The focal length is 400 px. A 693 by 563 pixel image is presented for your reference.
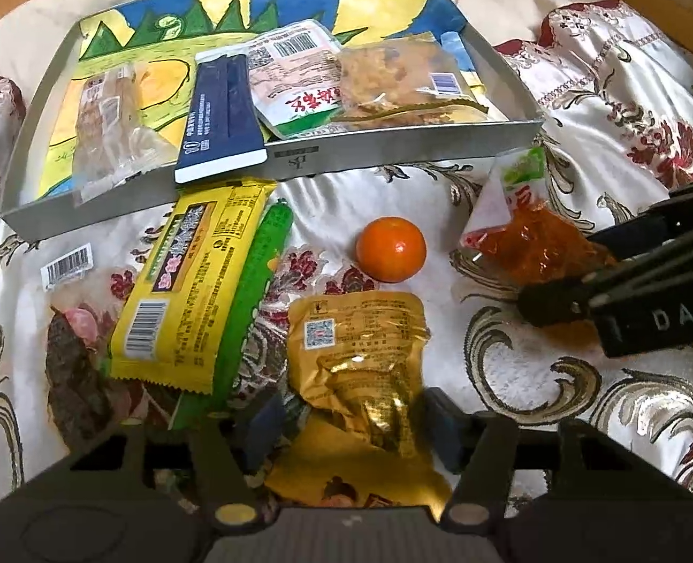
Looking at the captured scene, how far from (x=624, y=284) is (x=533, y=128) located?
0.574 feet

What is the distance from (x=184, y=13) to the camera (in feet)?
0.967

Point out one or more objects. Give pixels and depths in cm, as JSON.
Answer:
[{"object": "gold foil packet", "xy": [358, 354], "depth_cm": 15.7}, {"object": "green sausage stick", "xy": [248, 300], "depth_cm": 16.4}, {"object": "barcode", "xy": [67, 266], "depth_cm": 17.7}, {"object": "yellow bar", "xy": [189, 284], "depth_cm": 15.7}, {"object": "floral satin cloth", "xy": [537, 403], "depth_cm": 14.5}, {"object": "grey tray", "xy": [403, 147], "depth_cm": 22.5}]

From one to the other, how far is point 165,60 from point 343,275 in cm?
25.6

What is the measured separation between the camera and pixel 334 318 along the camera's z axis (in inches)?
6.78

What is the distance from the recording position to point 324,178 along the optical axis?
9.00 inches

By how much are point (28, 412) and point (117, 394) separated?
0.050m

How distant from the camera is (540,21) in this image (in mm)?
341

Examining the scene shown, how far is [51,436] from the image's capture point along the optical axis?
124mm

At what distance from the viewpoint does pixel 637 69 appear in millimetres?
261

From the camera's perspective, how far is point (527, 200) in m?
0.187

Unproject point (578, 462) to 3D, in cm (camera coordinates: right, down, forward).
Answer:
(4.9, 3.8, 6.7)

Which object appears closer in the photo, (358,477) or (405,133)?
(358,477)

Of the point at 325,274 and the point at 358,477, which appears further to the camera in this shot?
the point at 325,274

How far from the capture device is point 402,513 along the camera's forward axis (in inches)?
2.28

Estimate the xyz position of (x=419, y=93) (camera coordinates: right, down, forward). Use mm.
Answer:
(41, -109, 208)

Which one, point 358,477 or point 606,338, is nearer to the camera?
point 606,338

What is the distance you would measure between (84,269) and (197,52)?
8.48 inches
